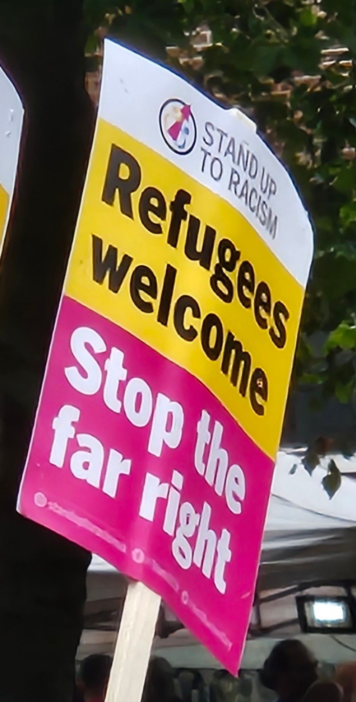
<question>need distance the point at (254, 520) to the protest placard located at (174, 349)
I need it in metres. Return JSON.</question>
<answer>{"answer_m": 0.25}</answer>
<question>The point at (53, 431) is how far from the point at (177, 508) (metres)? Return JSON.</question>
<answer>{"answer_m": 0.20}</answer>
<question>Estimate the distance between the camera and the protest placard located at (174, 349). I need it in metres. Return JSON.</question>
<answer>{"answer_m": 1.75}</answer>
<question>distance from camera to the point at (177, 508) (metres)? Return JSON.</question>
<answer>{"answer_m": 1.72}</answer>
